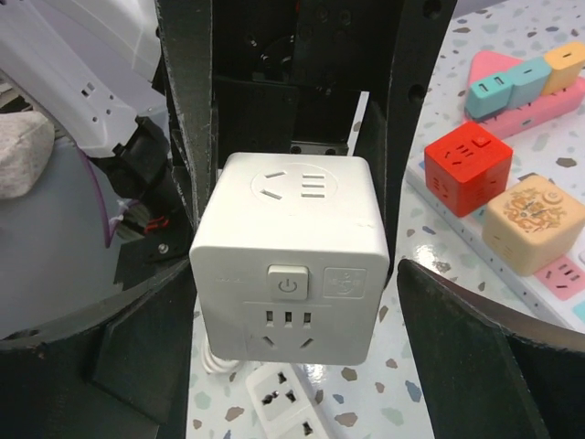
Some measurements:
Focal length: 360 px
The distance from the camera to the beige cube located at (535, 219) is 285 mm.
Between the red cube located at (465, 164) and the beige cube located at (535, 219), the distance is 78 mm.
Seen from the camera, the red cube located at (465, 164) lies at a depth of 332 mm.
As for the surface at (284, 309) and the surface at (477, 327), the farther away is the surface at (284, 309).
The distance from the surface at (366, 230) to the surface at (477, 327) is 39 mm.
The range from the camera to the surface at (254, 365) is 383 mm.
